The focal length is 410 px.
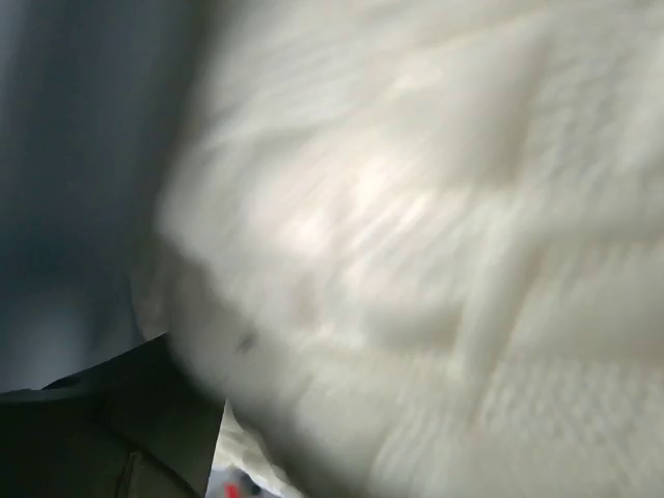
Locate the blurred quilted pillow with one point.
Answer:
(415,239)

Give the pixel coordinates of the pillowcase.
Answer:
(384, 228)

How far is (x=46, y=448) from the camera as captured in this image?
53mm

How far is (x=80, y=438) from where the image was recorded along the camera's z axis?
0.058 meters
